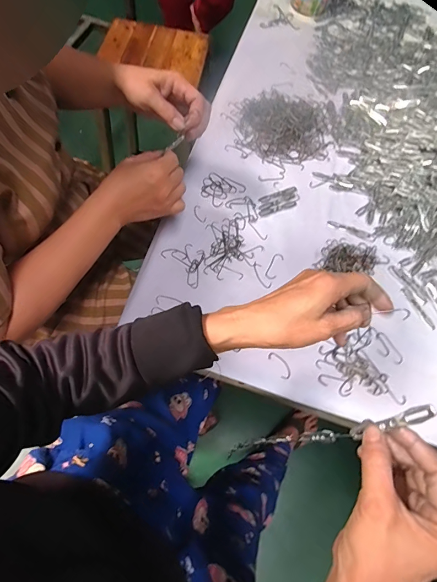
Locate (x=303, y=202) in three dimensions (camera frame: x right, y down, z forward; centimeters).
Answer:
(13.7, -14.4, 60.1)

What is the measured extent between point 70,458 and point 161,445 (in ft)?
0.455

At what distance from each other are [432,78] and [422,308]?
0.444 meters

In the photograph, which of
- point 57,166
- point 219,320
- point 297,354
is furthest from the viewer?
point 297,354

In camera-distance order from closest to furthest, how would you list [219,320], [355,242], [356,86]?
[219,320] → [355,242] → [356,86]

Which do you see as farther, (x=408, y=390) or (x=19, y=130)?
(x=408, y=390)

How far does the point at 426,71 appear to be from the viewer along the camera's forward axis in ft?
2.273

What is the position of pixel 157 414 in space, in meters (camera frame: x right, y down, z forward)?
(-0.095, 0.194, 0.557)

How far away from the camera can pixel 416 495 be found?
0.268 metres

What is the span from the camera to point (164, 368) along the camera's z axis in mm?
307

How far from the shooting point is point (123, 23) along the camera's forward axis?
1.010 metres

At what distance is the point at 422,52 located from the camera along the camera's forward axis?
747mm

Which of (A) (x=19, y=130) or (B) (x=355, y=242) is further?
(B) (x=355, y=242)

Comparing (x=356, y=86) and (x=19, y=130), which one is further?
(x=356, y=86)

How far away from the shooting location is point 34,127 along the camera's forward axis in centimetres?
39.3

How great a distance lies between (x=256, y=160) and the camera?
2.056ft

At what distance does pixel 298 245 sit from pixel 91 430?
1.303ft

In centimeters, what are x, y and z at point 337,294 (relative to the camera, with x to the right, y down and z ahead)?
(9.7, 0.3, 30.1)

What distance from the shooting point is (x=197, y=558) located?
41.2 centimetres

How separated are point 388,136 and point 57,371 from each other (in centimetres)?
64.5

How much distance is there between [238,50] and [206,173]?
1.094 ft

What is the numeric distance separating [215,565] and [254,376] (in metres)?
0.236

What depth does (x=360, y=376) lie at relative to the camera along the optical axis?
0.489 metres
